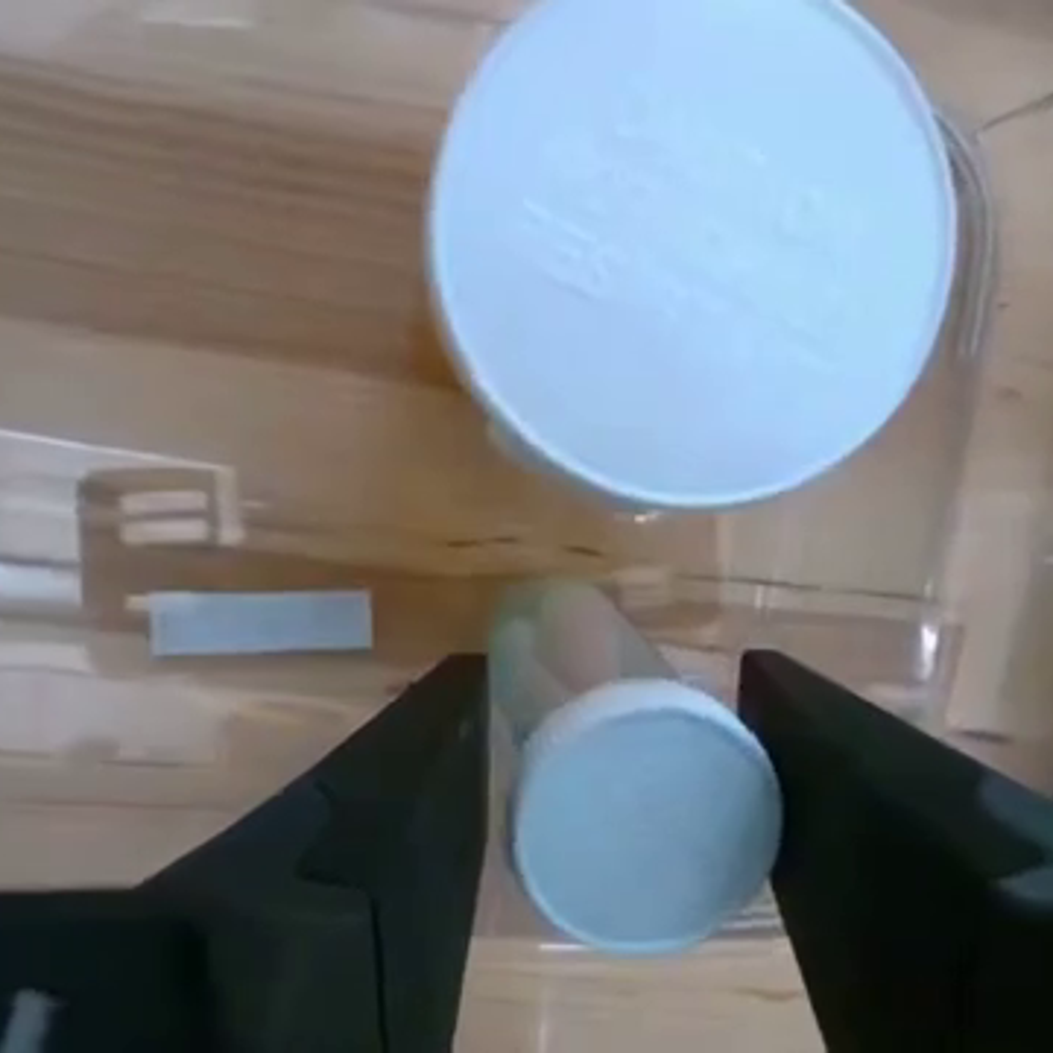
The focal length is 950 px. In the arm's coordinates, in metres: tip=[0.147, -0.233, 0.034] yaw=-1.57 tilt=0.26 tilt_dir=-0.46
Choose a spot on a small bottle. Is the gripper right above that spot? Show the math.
Small bottle: pixel (630, 797)
Going straight down, the gripper lands at: (629, 686)
Offset right in the image ≈ -0.005 m
Offset up in the image ≈ -0.002 m
Image right, in the arm's axes = (cos(yaw), sin(yaw)) = (cos(-1.57), sin(-1.57)) = (0.001, -1.000)
Image up, in the arm's axes = (-sin(yaw), cos(yaw)) = (1.000, 0.001)
Move = offset right · image right + offset up · image up = -0.005 · (0.001, -1.000) + (-0.002) · (1.000, 0.001) = (-0.002, 0.005) m
Target = tip + move = (0.147, -0.233) + (-0.002, 0.005) = (0.145, -0.228) m
Length of the move = √((-0.002)² + 0.005²) = 0.005 m
Lined up (within 0.02 m)? 0.005 < 0.02, so yes
